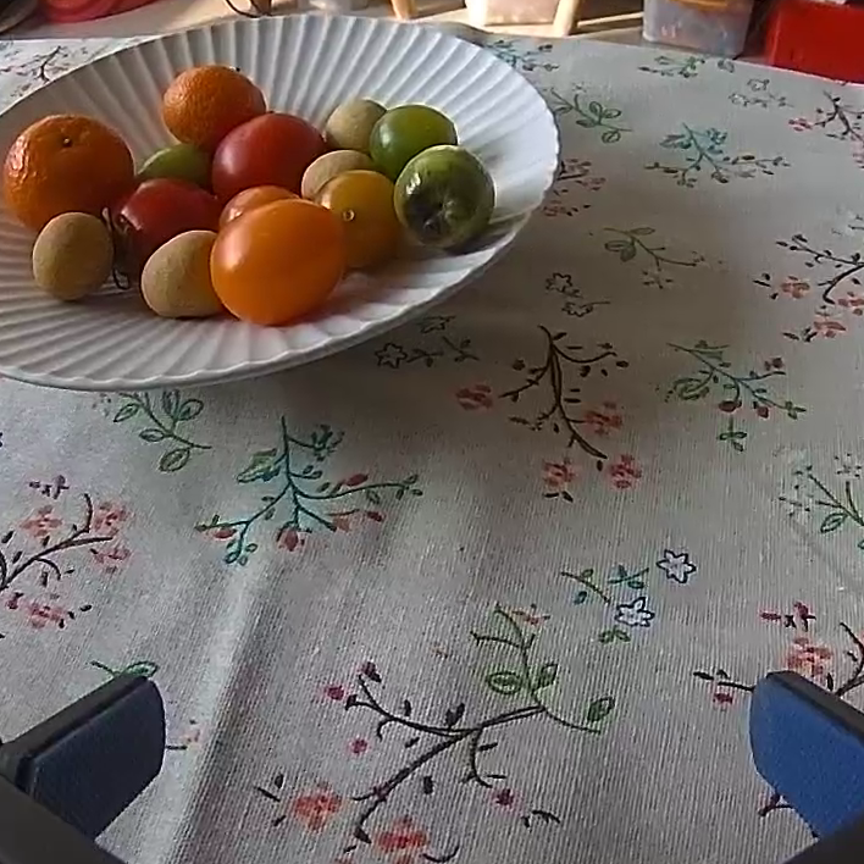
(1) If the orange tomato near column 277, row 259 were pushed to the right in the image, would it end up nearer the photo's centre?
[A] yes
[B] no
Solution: [A]
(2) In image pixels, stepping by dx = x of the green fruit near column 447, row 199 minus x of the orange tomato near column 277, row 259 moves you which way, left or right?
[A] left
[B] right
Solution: [B]
